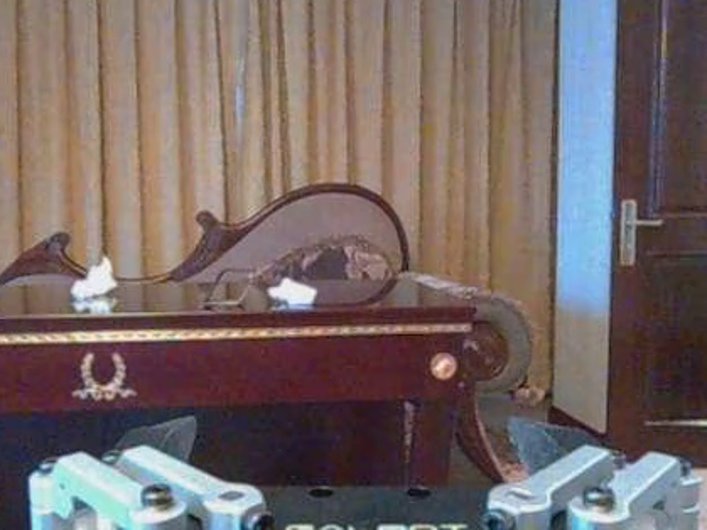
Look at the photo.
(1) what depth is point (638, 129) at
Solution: approx. 244.4 cm
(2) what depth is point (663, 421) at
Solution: approx. 250.5 cm
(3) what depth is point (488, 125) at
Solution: approx. 333.5 cm
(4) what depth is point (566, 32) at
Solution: approx. 288.7 cm
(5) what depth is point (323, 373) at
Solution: approx. 106.0 cm
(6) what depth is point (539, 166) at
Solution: approx. 339.9 cm
